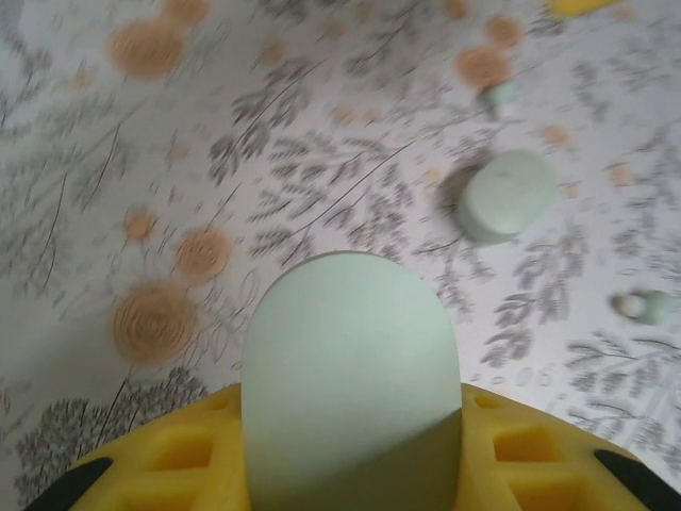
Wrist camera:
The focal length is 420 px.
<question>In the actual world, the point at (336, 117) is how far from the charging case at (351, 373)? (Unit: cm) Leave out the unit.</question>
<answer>21.3</answer>
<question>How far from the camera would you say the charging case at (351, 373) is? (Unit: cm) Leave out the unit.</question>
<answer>7.2</answer>
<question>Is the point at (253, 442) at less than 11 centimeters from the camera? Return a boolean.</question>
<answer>true</answer>
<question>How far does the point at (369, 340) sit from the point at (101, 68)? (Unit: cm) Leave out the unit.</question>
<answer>26.6</answer>
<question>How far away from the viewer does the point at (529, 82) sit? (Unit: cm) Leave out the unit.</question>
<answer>28.4</answer>
